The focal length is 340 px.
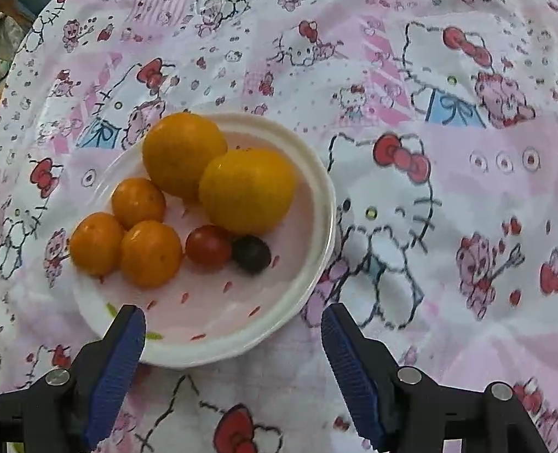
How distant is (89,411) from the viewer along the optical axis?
6.0cm

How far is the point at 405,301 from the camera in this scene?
0.181 meters

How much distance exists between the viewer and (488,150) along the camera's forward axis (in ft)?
0.679

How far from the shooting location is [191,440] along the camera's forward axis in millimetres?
176

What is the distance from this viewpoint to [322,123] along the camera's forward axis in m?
0.251

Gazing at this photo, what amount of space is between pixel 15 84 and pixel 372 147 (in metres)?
0.472

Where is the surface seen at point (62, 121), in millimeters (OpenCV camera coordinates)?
(-240, -121, 311)

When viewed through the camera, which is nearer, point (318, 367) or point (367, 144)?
point (318, 367)

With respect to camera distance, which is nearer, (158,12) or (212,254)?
(212,254)

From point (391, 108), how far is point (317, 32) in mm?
120

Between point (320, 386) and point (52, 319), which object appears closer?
point (320, 386)

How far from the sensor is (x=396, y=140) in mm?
224

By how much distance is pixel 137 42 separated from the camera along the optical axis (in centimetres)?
36.6

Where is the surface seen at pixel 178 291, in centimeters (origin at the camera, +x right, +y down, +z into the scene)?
(-6.9, 4.5, 22.5)

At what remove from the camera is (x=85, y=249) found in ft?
0.662

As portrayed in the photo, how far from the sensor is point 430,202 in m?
0.199

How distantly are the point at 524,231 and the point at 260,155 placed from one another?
7.18 inches

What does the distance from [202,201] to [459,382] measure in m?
0.194

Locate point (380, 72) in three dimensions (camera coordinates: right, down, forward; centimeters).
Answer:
(9.1, -13.1, 26.2)

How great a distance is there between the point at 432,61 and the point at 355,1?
0.387 feet

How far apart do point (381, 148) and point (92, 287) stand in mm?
228

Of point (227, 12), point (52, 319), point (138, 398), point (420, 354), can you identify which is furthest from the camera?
point (227, 12)

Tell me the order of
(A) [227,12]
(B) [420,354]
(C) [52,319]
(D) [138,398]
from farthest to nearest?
(A) [227,12] > (C) [52,319] > (D) [138,398] > (B) [420,354]
